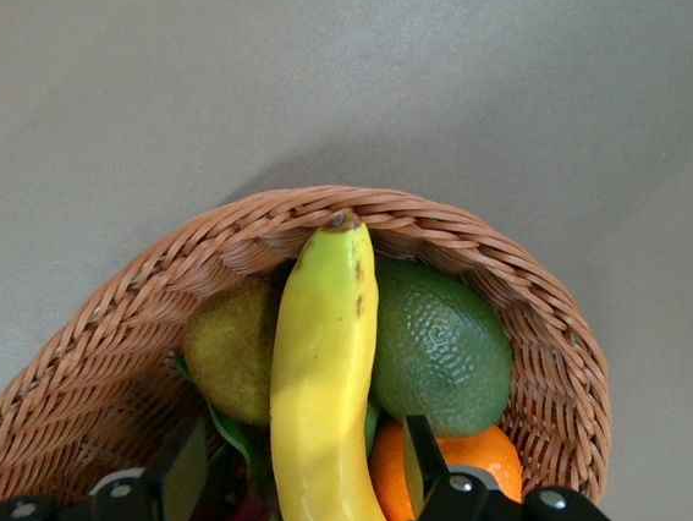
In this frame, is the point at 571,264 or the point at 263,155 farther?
the point at 571,264

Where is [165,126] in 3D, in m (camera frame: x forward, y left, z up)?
(0.230, 0.089, 0.066)

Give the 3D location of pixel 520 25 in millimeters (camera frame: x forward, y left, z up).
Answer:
(231, -85, 115)

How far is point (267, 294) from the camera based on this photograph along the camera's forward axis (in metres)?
0.20

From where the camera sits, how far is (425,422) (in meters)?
0.15

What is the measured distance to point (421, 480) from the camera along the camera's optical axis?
12.2cm

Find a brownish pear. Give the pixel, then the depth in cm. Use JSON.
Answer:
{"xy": [235, 352], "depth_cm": 19.4}

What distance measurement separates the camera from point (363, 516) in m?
0.18

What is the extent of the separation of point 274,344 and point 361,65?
14.1 centimetres

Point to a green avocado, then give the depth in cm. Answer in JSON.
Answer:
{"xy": [435, 347], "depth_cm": 18.2}

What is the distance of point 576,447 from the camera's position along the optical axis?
8.17 inches

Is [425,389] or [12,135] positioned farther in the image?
[12,135]

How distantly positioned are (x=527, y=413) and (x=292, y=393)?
0.419 ft

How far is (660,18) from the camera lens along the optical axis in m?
0.23

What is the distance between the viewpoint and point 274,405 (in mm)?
177

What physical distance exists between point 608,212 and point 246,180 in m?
0.19

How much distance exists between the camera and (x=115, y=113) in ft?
0.75

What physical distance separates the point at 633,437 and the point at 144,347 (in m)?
0.28

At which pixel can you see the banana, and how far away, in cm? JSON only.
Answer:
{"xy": [326, 383], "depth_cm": 16.7}

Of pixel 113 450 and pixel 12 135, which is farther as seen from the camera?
pixel 113 450
